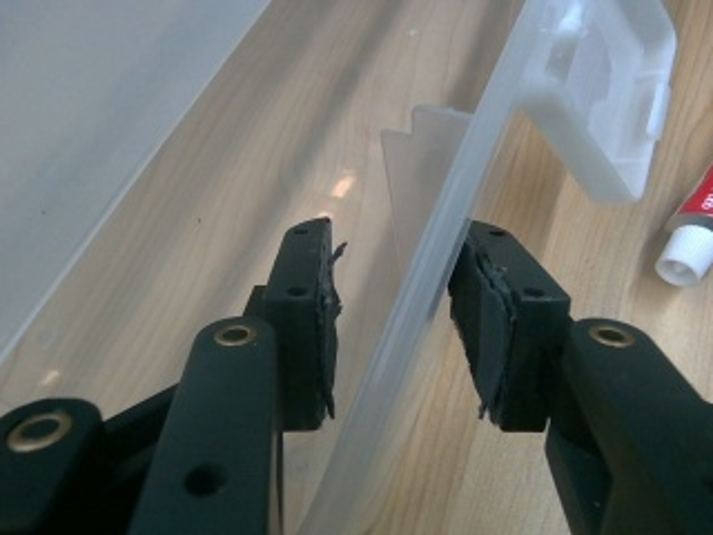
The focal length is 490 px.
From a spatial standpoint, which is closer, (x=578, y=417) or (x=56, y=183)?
(x=578, y=417)

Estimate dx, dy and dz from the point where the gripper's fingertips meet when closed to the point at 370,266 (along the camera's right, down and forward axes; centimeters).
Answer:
(-0.5, -0.2, 7.9)

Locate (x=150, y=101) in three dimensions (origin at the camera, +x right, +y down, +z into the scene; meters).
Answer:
(-0.108, -0.087, 0.252)

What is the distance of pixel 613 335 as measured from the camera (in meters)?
0.07

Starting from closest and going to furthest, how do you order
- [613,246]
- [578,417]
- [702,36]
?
[578,417] → [613,246] → [702,36]

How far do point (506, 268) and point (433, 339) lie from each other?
0.292 feet

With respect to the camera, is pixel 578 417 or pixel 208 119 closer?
pixel 578 417

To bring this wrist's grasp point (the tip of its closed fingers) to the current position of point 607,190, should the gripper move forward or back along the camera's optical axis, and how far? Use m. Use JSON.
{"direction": "forward", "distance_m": 0.019}

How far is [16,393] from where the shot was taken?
0.608 feet

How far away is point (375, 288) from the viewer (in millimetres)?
185

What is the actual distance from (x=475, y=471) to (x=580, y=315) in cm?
6.5

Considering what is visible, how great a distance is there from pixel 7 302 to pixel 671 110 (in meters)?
0.30

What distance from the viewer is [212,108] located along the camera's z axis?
24.4 centimetres

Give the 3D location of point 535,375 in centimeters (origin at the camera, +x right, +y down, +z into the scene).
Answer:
(3.0, 1.8, 8.0)

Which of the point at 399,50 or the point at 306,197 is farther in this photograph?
the point at 399,50

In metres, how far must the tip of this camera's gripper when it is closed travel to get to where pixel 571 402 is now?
0.05

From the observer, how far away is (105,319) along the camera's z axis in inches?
7.68

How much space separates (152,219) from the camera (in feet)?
0.71

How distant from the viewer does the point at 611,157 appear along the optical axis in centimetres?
12.4

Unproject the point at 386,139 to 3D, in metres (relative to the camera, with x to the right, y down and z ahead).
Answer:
(0.013, -0.056, 0.211)

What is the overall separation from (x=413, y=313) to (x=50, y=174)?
0.739 ft

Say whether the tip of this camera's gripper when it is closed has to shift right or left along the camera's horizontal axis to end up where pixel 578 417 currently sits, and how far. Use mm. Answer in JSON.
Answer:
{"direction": "right", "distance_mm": 23}

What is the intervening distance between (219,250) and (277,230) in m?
0.03

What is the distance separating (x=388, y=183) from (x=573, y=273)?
0.08m

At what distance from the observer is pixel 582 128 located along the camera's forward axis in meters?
0.12

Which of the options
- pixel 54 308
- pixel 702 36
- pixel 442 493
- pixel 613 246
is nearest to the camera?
pixel 442 493

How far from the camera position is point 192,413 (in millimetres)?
60
